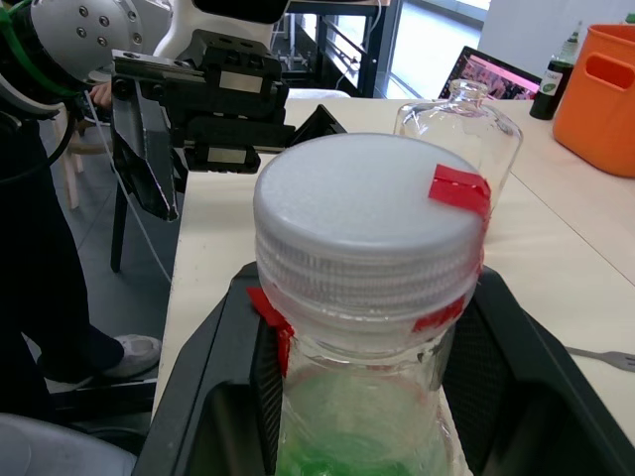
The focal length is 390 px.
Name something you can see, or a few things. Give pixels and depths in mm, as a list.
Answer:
- cap (372,227): 56 mm

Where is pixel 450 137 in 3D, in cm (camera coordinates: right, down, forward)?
(10.3, -7.6, 30.1)

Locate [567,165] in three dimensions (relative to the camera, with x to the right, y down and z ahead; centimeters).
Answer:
(34.0, -9.6, 52.5)

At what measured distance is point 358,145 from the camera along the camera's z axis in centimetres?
7.2

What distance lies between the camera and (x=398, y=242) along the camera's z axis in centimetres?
5.4

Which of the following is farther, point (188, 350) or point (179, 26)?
point (179, 26)

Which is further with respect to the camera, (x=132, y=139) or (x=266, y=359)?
(x=132, y=139)

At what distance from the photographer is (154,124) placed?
13.2 centimetres

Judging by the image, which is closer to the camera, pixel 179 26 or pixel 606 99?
pixel 179 26

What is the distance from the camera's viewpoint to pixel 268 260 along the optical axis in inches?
2.41

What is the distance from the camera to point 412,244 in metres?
0.054

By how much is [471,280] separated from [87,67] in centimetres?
27.1

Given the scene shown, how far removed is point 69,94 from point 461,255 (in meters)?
0.293

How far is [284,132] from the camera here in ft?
0.622

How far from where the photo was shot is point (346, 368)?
0.216 ft

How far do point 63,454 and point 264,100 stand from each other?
37.3cm

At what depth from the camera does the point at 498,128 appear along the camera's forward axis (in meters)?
0.295

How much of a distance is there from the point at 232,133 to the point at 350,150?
12.3cm
